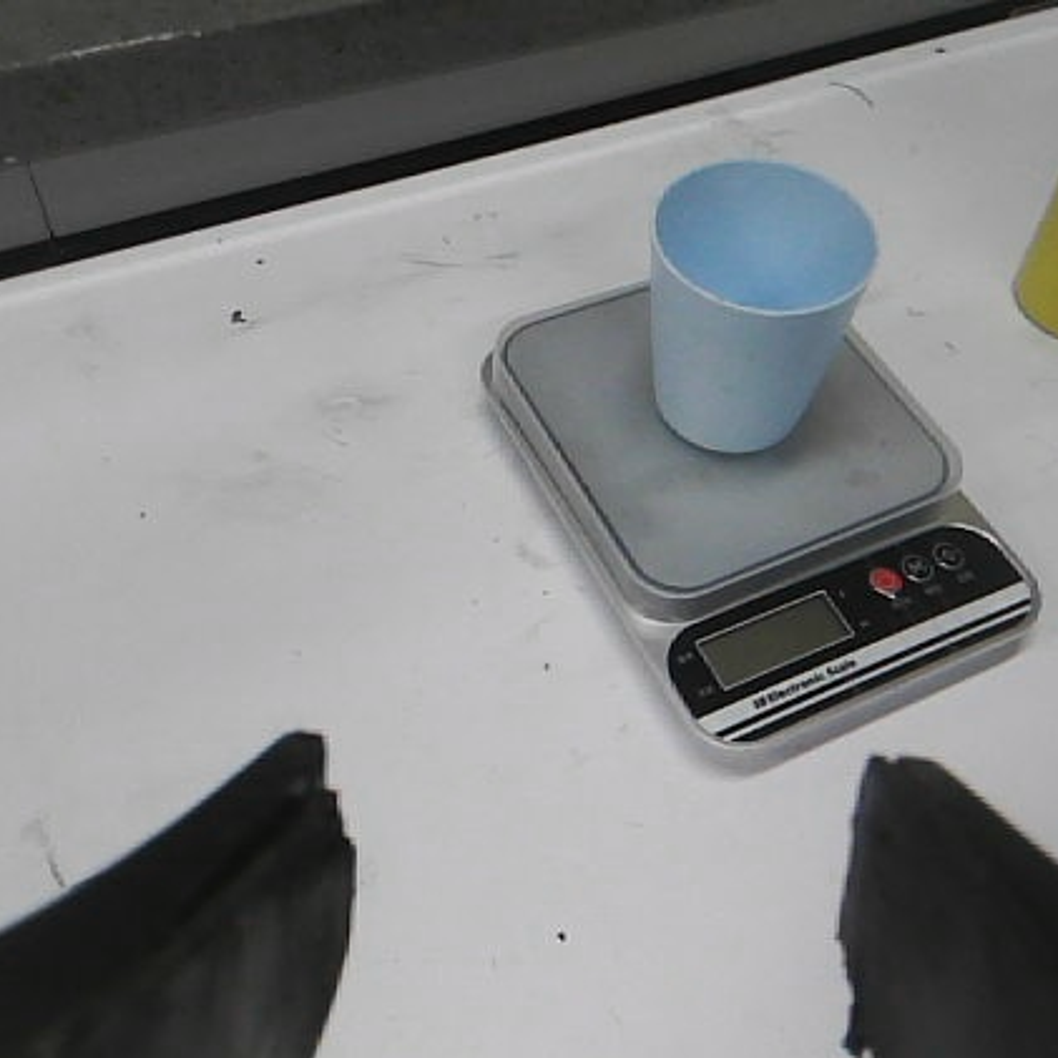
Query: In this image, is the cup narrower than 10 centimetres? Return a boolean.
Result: True
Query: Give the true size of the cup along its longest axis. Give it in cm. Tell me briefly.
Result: It's about 9.9 centimetres long.
